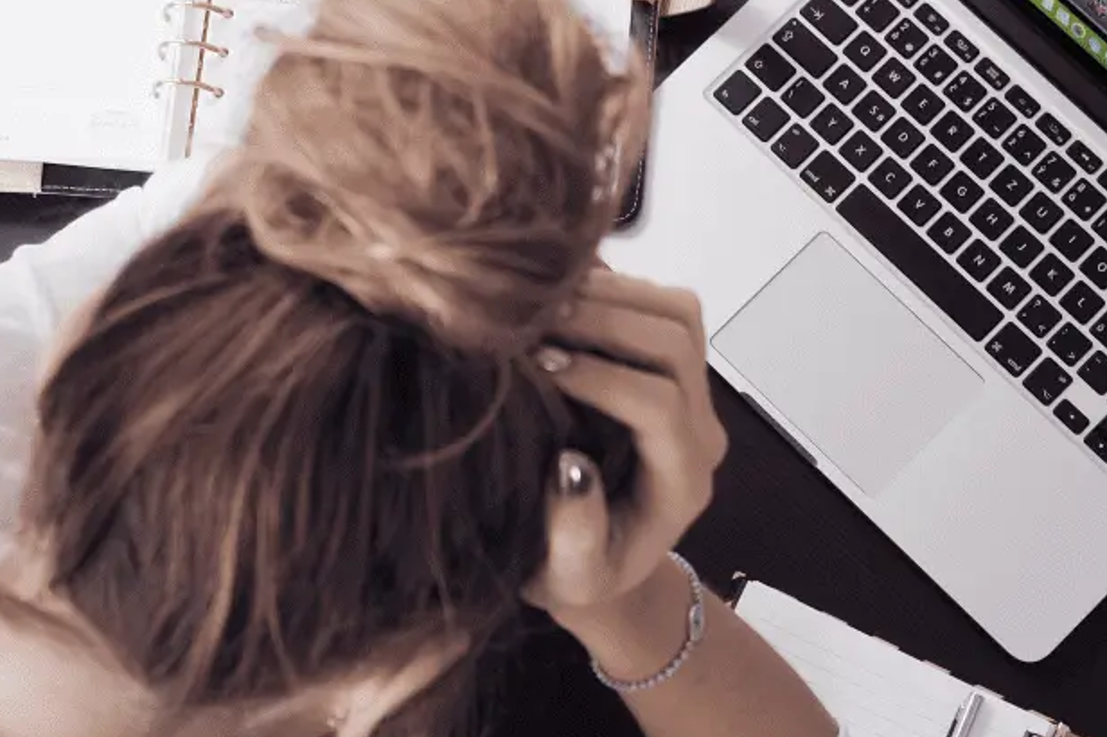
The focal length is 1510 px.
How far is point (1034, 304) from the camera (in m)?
0.73
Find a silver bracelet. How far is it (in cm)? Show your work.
Location: (681, 655)
Edge pixels: (628, 691), (701, 579)
Span in the image = sqrt((701 - 628)^2 + (691 - 579)^2) = 134 px
True span ≈ 5.5 cm
Depth = focal length * true span / span in the image = 1510 * 5.5 / 134 = 62.0 cm
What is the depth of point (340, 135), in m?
0.38
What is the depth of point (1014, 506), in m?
0.71
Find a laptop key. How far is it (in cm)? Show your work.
Location: (921, 263)
Edge pixels: (849, 195), (991, 329)
Span in the image = sqrt((991 - 849)^2 + (329 - 195)^2) = 195 px
True span ≈ 9.5 cm
Depth = focal length * true span / span in the image = 1510 * 9.5 / 195 = 73.6 cm
